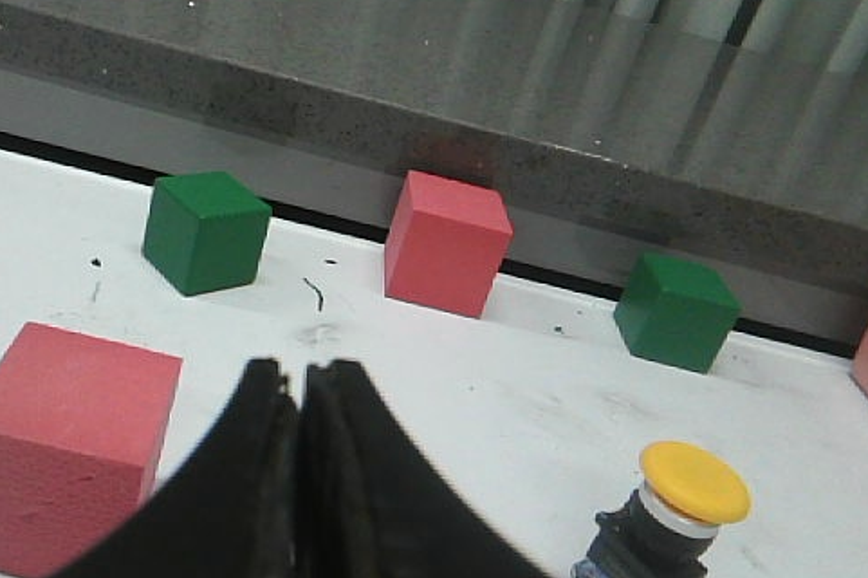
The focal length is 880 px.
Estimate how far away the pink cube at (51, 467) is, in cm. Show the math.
Actual size ~ 8.1 cm
Opposite edges: (25, 577), (83, 335)
Apparent size = sqrt((83 - 25)**2 + (577 - 335)**2) = 249 px
Depth = focal length * actual size / apparent size = 880 * 8.1 / 249 = 28.6 cm
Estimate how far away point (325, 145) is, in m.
0.564
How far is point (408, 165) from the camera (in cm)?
56.5
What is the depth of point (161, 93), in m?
0.557
